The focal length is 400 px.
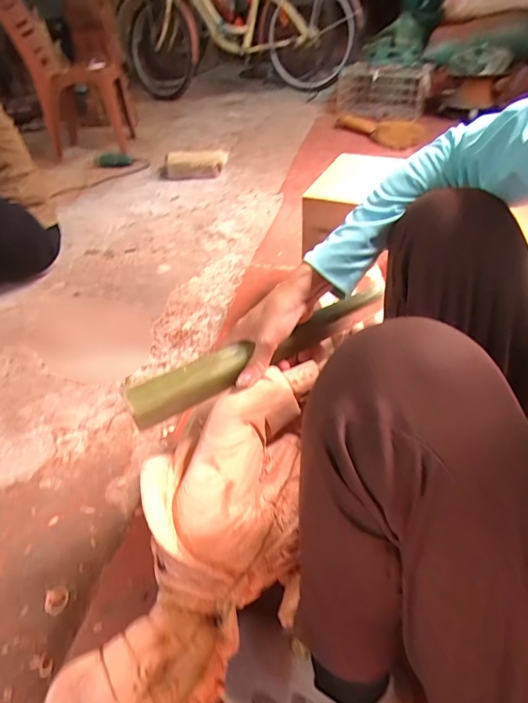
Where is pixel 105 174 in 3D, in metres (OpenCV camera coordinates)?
(-0.838, -0.934, 2.125)

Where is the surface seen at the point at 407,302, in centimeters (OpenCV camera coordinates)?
(13.7, -4.7, 38.3)

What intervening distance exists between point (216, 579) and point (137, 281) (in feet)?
2.95

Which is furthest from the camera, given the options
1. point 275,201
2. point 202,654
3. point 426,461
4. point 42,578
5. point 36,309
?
point 275,201

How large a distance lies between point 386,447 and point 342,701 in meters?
0.34

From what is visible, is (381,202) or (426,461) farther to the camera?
(381,202)

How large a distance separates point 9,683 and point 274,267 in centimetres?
101.2

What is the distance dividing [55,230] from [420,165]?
109.4cm

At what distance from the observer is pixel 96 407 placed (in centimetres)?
80.3

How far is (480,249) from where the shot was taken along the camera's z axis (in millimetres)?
352

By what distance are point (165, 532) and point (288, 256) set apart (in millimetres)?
964

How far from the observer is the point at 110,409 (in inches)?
31.27

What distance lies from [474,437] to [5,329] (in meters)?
1.06

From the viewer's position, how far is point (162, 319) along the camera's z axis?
3.300 feet

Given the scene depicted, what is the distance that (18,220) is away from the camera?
104.2 centimetres

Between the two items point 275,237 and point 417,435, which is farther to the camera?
point 275,237

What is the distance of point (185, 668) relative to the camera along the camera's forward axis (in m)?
0.34

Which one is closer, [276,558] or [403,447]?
[403,447]

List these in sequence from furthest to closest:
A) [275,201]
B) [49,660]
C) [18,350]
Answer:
[275,201], [18,350], [49,660]

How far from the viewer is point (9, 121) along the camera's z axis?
1.00m

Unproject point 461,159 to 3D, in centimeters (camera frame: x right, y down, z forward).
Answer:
(18.4, -17.9, 37.4)

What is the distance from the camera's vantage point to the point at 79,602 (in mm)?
544

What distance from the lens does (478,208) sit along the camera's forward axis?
35.8cm
